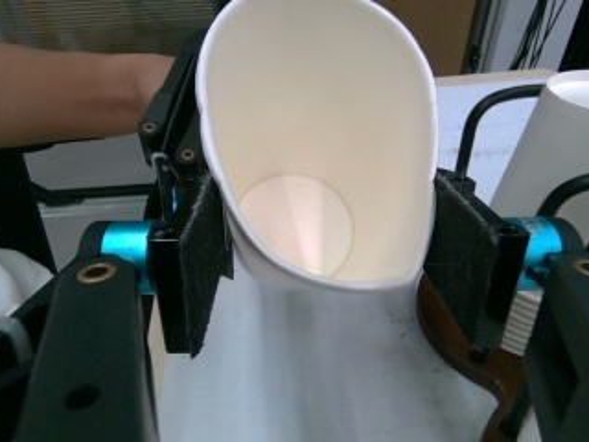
Input: How far does pixel column 448, row 332 lie from the point of view of this shot? Reply in plain English.
Output: Pixel column 448, row 332 sits about 0.229 meters away.
Input: What's the 3D distance pixel column 448, row 332 to pixel column 532, row 30? Reply in plain English.
Output: About 1.316 meters, straight-line.
Input: Does pixel column 6, row 358 appear deeper in the image than pixel column 532, row 30?
Output: No
Input: Using depth, how far is pixel column 577, row 107 from pixel column 6, row 406? Reply in plain English.
Output: Around 0.190 meters.
Input: What's the spatial distance between pixel column 453, row 124 and pixel column 6, row 358? Reply in plain English.
Output: roughly 0.488 meters
Input: how far away is pixel column 179, row 291 from the camera in this shot
Reply in plain English.
Output: It's 0.079 meters away.
